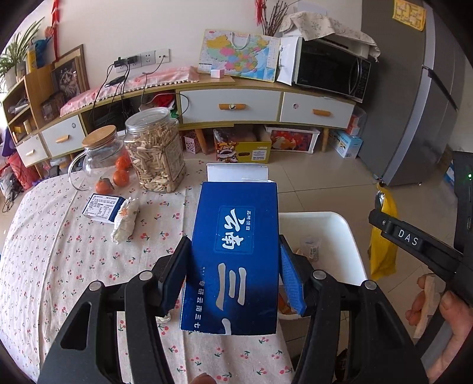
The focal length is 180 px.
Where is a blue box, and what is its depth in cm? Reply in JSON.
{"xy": [232, 280], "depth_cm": 9.4}
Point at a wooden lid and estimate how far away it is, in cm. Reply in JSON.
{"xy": [102, 135], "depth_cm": 28.2}
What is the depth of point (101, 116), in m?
0.707
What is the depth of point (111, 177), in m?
0.329
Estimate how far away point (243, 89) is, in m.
0.721
